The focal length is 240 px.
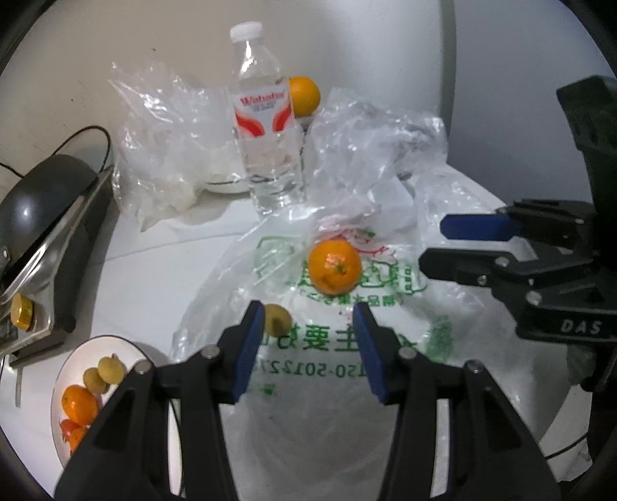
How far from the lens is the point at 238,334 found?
0.297 ft

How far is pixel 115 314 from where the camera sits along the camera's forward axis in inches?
7.71

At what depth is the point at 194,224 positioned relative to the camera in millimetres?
296

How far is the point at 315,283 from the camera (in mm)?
186

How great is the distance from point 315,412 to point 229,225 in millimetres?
232

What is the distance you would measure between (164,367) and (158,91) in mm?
245

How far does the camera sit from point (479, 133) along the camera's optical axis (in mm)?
382

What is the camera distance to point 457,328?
15.3 centimetres

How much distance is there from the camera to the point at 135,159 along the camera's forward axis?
20.4cm

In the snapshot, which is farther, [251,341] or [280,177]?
[280,177]

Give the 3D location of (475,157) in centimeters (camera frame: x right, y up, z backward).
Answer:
(40.3, 21.9, -42.6)

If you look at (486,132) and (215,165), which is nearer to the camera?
(215,165)

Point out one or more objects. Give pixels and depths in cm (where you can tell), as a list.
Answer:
- white plate [73, 355]
- orange mandarin [334, 266]: 17.7 cm
- flat printed plastic bag [347, 347]: 16.5 cm
- small yellow-green fruit [277, 319]: 16.6 cm
- black wok [42, 197]
- water bottle [266, 127]

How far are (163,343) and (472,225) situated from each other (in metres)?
0.264

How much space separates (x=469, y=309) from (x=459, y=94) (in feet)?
1.689

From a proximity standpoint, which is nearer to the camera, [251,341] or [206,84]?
[251,341]

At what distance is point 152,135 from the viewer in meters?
0.188

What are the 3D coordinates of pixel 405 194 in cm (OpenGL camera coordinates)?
(9.3, 5.2, -20.6)
